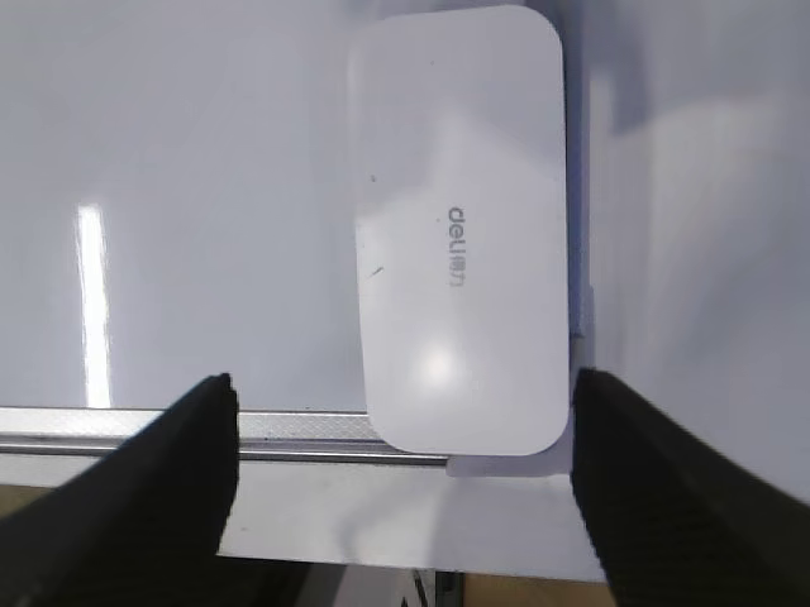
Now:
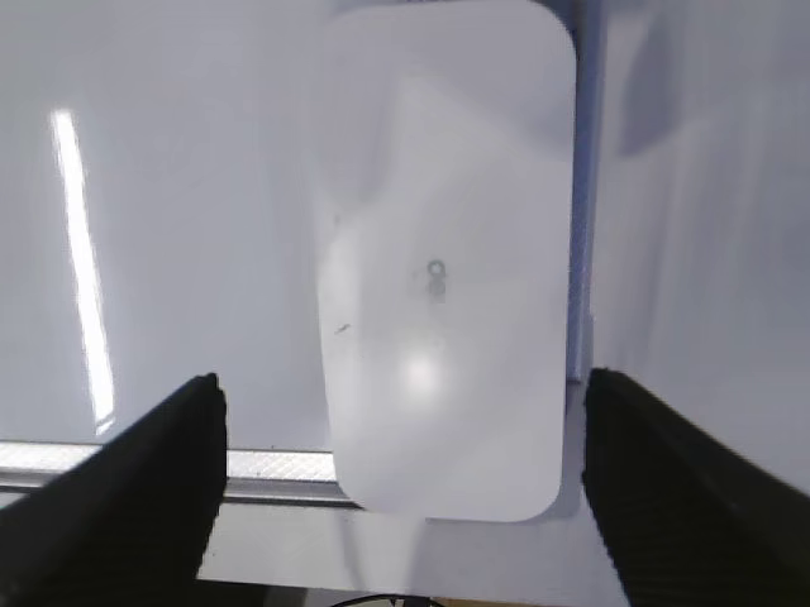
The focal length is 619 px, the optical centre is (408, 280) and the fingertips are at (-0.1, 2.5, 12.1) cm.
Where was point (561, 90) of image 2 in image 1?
[550, 81]
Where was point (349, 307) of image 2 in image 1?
[382, 255]
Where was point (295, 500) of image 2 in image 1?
[329, 454]
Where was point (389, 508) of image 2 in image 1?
[418, 439]
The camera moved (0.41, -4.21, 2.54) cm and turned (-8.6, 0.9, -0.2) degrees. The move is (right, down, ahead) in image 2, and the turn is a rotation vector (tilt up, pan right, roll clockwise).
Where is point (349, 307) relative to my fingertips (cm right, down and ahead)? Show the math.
In image 1: (382, 255)
Lens distortion: small
Corrected for the turn = (382, 255) rotated by (8.6, -0.9, 0.2) degrees = (372, 160)
Disparity in y = 160 - 307 = -147 px
Pixels from centre = 160 - 280 = -120 px
Depth = (focal length × move down - pixels from centre × move ahead) / disparity = (619 × (-4.21) - (-120) × 2.54) / (-147) = (-2605.99 - (-304.8)) / (-147) = -2301.19 / (-147) = 15.7 cm
Right of the camera = (x - centre x) × depth / focal length = (349 - 408) × 15.7 / 619 = -1.5 cm
Down from the camera = (y - centre y) × depth / focal length = (307 - 280) × 15.7 / 619 = 0.7 cm
From the fingertips = (right, down, depth) - fingertips = (-1.5, 0.7, 15.7) - (-0.1, 2.5, 12.1) = (-1.4, -1.8, 3.6) cm
Between the fingers? no
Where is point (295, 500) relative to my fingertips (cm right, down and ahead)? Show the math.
In image 1: (329, 454)
Lens distortion: small
Corrected for the turn = (329, 454) rotated by (8.6, -0.9, 0.2) degrees = (321, 357)
Disparity in y = 357 - 500 = -143 px
Pixels from centre = 357 - 280 = 77 px
Depth = (focal length × move down - pixels from centre × move ahead) / disparity = (619 × (-4.21) - 77 × 2.54) / (-143) = (-2605.99 - 195.58) / (-143) = -2801.57 / (-143) = 19.6 cm
Right of the camera = (x - centre x) × depth / focal length = (295 - 408) × 19.6 / 619 = -3.6 cm
Down from the camera = (y - centre y) × depth / focal length = (500 - 280) × 19.6 / 619 = 7.0 cm
From the fingertips = (right, down, depth) - fingertips = (-3.6, 7.0, 19.6) - (-0.1, 2.5, 12.1) = (-3.5, 4.5, 7.5) cm
Between the fingers? no
